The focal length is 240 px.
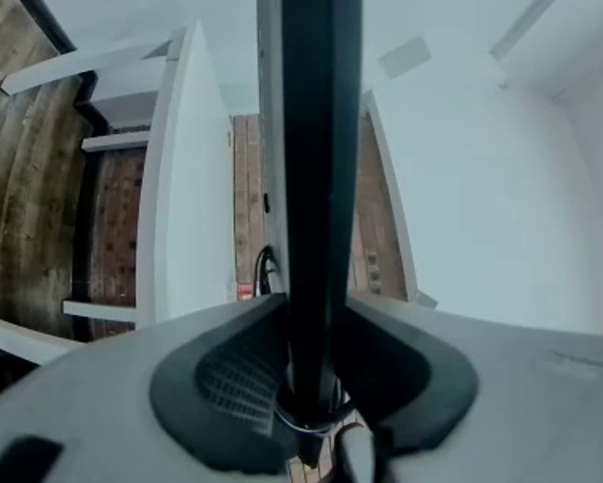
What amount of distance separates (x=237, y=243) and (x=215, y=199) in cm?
34.8

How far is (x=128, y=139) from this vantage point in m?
0.968

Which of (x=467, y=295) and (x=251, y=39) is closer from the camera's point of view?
(x=251, y=39)

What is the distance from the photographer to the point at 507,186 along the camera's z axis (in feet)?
3.481

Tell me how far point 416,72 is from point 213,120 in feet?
3.244

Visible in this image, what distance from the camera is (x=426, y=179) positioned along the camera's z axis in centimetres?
99.0

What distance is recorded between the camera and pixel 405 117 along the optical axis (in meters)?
1.002

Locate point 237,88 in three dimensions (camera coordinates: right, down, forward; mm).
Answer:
(-290, -667, 903)

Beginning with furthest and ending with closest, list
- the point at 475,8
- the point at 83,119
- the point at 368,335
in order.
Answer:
the point at 83,119, the point at 475,8, the point at 368,335

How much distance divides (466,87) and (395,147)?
74.1 cm

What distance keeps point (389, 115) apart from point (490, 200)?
2.216ft

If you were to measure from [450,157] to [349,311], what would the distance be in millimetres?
1231

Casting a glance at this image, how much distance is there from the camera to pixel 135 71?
839 millimetres

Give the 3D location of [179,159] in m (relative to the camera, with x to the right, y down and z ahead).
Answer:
(-0.234, -0.149, 0.410)

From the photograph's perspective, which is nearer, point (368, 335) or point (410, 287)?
point (368, 335)

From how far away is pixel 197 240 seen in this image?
0.533 metres

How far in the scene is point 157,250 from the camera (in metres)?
0.359

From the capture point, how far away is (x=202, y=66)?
0.510m

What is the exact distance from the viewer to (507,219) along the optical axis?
1.047 m

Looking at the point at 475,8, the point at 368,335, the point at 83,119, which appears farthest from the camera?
the point at 83,119

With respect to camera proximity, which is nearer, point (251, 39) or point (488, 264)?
point (251, 39)

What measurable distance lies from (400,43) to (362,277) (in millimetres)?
1127

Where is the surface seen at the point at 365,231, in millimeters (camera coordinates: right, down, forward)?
(294, -42, 1102)
